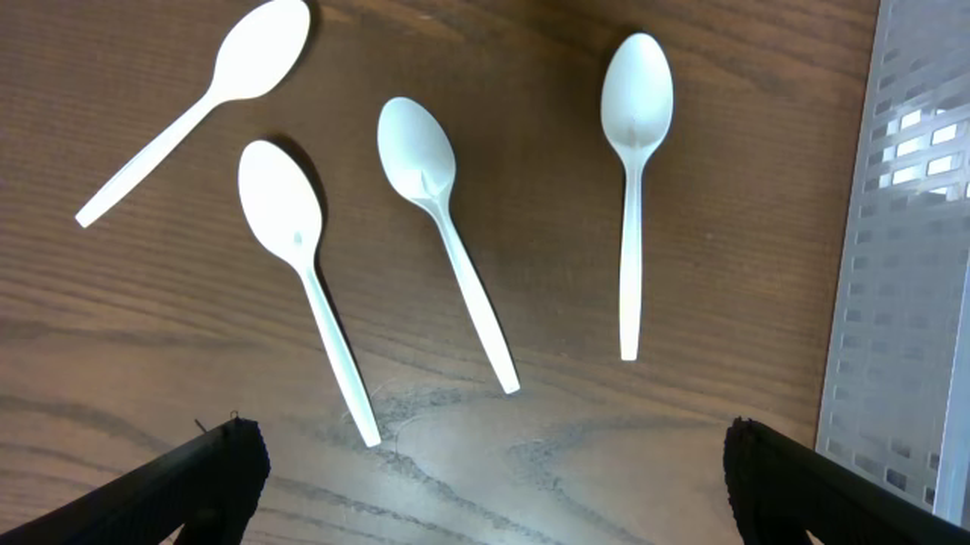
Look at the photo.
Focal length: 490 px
For the tool tip to get to the white plastic spoon at (x=638, y=85), move it 0.077 meters to the right, 0.048 meters up and 0.199 meters forward.
Aligning the fingers with the white utensil at (x=264, y=43), as seen in the wrist camera, takes a vertical move of 0.068 meters up.
To reach the white utensil at (x=264, y=43), the hand has to go left.
To be level with the white utensil at (x=264, y=43), the gripper must still advance 0.210 meters.
The lateral shift required before the jaws line up with the white handle at (x=335, y=342) is 0.081 meters to the left.
In the gripper's forward direction, the gap from the tips to the white handle at (x=335, y=342) measures 0.148 meters.
